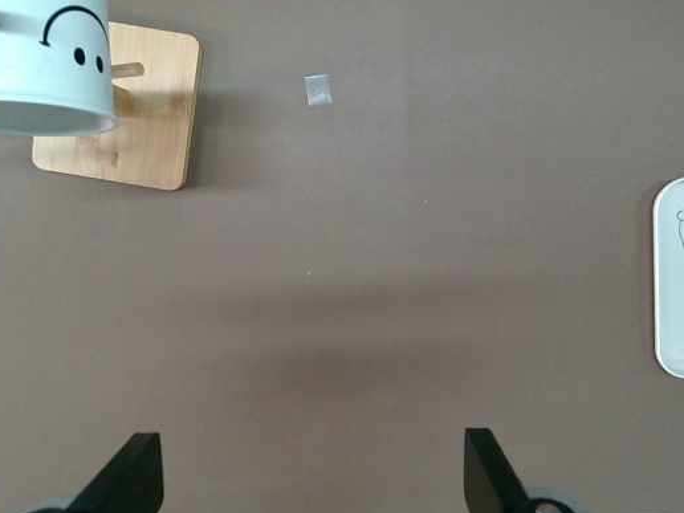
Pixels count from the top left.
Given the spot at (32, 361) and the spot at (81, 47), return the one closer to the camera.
the spot at (81, 47)
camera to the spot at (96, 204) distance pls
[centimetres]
55.1 cm
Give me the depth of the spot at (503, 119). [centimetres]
52.8 cm
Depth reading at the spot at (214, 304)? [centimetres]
56.3 cm
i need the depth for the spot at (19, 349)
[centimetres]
57.6 cm
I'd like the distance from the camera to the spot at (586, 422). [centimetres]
57.0 cm
